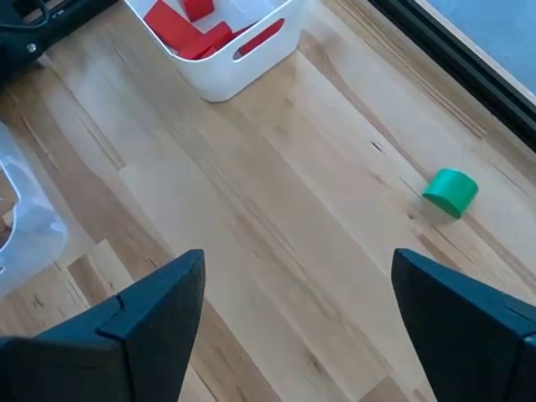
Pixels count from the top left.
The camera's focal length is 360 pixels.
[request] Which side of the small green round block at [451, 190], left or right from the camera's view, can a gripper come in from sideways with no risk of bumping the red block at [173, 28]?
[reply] Right.
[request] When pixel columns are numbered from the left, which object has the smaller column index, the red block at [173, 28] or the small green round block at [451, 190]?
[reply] The red block.
